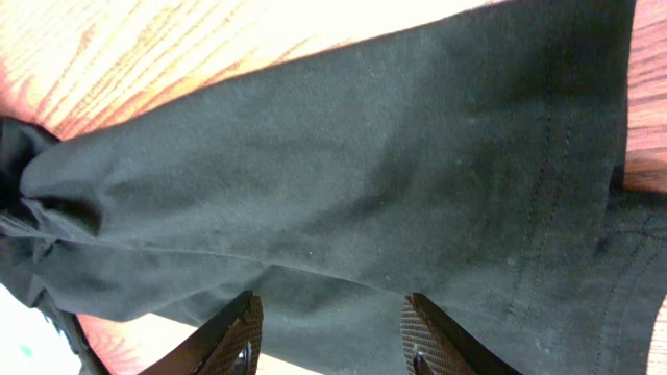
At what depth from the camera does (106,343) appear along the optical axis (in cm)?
45.0

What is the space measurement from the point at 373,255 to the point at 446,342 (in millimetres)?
113

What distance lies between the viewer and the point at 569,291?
0.479 feet

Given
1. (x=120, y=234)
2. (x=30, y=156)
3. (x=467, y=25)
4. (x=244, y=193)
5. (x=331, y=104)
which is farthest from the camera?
(x=30, y=156)

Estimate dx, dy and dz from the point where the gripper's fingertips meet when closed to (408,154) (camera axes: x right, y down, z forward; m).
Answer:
(0.036, -0.049, 0.063)

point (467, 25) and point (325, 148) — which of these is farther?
point (325, 148)

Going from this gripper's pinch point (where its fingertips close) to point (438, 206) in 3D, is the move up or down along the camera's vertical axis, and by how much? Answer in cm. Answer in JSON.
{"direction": "up", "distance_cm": 2.5}

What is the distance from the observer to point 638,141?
12.2 cm

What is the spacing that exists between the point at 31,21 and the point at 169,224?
173 mm

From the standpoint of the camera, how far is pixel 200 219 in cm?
20.4

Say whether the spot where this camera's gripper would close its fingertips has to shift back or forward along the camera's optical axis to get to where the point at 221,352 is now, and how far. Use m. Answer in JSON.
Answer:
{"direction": "back", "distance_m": 0.030}

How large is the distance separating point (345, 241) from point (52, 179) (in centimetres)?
23.6

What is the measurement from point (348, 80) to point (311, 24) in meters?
0.030

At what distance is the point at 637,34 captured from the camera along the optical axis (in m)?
0.110

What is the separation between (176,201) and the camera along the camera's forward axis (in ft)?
0.678

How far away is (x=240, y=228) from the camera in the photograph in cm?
20.3

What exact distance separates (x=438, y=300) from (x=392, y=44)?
12.4 cm

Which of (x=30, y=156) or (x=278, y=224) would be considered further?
(x=30, y=156)

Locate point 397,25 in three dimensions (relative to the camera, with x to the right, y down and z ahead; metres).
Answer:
(0.028, -0.066, 0.138)

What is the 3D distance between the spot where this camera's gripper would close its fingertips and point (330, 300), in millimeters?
114

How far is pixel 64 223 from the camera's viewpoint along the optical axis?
0.823 ft

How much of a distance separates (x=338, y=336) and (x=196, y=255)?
0.365 feet

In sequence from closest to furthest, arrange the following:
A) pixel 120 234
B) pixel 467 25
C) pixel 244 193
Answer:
pixel 467 25, pixel 244 193, pixel 120 234

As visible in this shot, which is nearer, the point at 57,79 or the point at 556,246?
the point at 556,246

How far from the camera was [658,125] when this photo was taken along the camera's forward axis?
118mm

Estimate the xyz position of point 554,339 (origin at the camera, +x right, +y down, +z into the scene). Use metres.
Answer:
(0.107, 0.073, 0.160)

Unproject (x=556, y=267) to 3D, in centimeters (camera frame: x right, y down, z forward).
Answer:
(9.6, 3.5, 14.3)
